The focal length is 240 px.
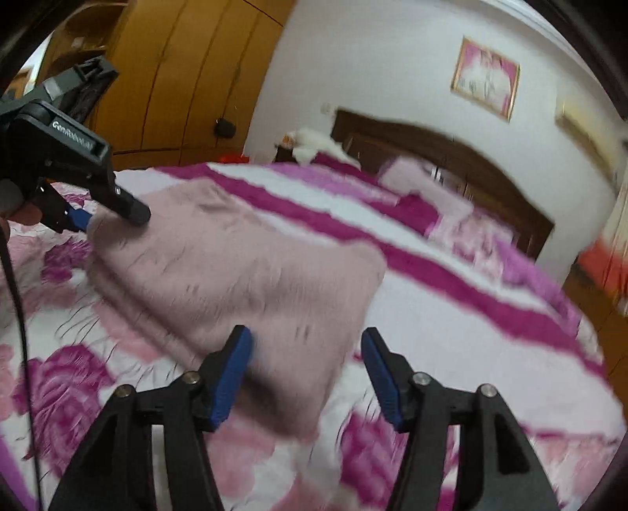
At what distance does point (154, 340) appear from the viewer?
5.37 inches

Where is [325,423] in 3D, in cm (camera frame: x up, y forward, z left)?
(-10.3, 13.6, -1.5)

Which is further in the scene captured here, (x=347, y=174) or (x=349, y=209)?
(x=347, y=174)

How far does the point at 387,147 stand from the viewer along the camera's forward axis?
5.254 ft

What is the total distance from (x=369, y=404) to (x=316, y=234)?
28.8 cm

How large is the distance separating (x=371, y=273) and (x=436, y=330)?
4.71 inches

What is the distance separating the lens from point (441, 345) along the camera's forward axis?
23.2cm

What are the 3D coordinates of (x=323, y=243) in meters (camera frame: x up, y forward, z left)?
(0.040, 0.374, -0.032)

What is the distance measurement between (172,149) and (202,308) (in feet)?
6.46

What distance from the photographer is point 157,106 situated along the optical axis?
1.20 metres

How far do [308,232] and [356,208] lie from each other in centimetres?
35.0

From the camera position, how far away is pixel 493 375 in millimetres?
200

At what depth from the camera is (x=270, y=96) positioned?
6.391 ft

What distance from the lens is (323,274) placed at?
0.534 feet

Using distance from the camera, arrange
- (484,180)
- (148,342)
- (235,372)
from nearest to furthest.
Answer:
(235,372), (148,342), (484,180)

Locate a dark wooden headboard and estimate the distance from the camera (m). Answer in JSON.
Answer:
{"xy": [451, 153], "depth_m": 1.418}

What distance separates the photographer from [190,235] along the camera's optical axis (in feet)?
0.57

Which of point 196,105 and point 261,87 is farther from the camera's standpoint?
point 261,87

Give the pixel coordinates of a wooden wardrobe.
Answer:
(176, 79)
